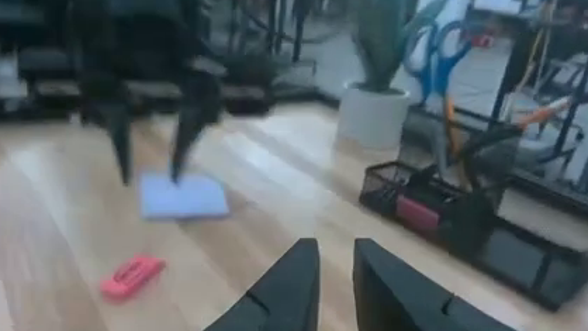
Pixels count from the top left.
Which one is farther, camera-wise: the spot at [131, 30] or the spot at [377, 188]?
the spot at [377, 188]

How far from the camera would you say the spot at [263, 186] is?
~480 millimeters

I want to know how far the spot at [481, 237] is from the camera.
~430 millimeters

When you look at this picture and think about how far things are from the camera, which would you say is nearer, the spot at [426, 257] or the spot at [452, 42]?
the spot at [426, 257]

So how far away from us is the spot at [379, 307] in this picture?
~83 millimeters

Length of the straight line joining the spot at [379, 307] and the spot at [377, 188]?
~378 millimeters

